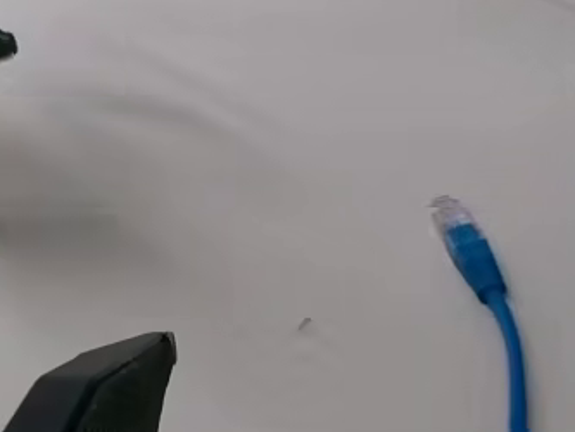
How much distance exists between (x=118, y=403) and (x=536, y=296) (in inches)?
5.94

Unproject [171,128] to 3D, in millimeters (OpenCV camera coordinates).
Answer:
(-46, -35, 286)

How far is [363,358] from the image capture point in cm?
19.0

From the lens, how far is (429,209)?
234mm

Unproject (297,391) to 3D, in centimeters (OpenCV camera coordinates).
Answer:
(0.3, 4.8, 18.3)

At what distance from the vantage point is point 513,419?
6.46 inches

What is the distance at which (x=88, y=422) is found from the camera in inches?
2.78

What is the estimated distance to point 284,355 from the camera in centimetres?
19.4

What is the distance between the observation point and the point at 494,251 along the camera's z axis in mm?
215

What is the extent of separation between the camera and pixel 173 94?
11.99 inches

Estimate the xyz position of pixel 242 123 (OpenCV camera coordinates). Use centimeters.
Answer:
(-1.8, -3.7, 28.5)

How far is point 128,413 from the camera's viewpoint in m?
0.08

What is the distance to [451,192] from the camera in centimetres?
24.0
